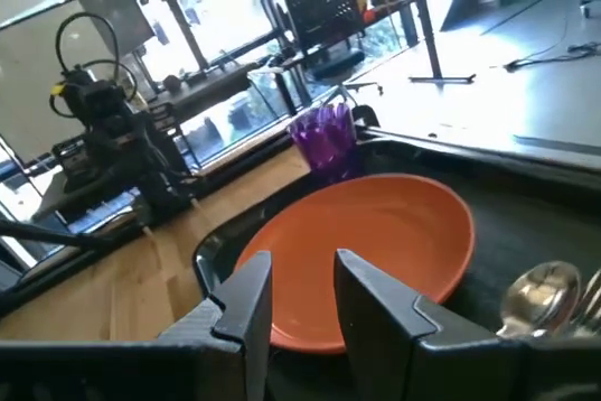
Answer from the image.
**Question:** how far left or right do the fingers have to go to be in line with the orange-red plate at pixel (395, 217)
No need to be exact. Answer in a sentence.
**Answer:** In the left-right direction, the orange-red plate is displaced from the claw by 5 in right.

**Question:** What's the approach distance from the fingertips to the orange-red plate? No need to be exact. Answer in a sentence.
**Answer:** The orange-red plate lies ahead of the gripper tips, along the gripper axis, by 11 in.

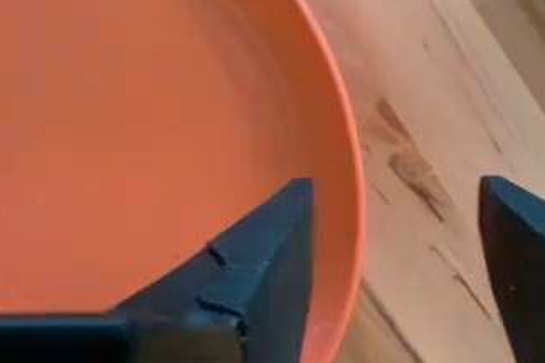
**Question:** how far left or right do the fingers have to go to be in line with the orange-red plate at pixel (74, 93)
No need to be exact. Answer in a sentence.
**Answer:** In the left-right direction, the orange-red plate is displaced from the claw by 5 in left.

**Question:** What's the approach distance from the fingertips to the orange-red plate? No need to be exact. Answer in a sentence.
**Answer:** The orange-red plate lies ahead of the gripper tips, along the gripper axis, by 5 in.

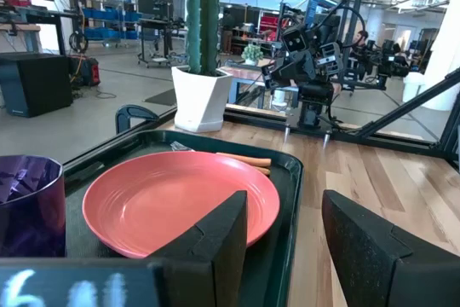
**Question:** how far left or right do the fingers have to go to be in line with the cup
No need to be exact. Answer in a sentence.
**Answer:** In the left-right direction, the cup is displaced from the claw by 9 in left.

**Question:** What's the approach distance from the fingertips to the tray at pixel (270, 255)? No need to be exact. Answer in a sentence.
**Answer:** The tray lies ahead of the gripper tips, along the gripper axis, by 7 in.

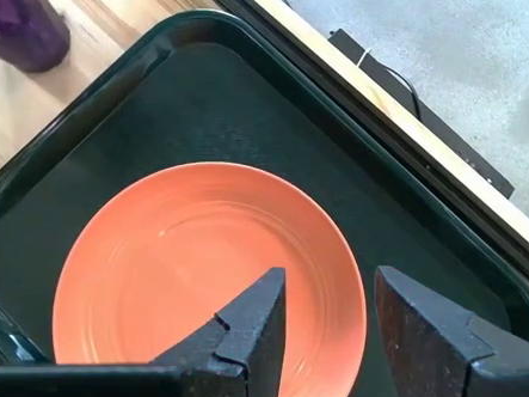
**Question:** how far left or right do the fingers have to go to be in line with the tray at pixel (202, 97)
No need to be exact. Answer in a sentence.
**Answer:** In the left-right direction, the tray at pixel (202, 97) is displaced from the claw by 4 in left.

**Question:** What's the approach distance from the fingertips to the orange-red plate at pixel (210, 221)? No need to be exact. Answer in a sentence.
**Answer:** The orange-red plate lies ahead of the gripper tips, along the gripper axis, by 9 in.

